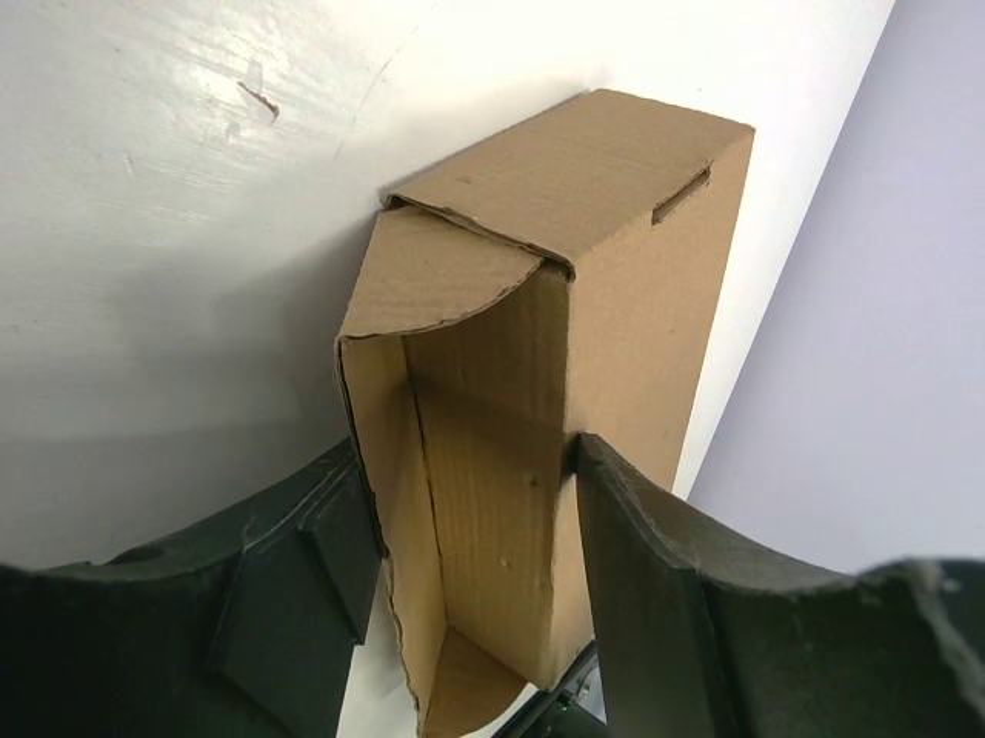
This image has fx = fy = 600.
Relative to the end effector, the box seen at (531, 308) falls on the right.
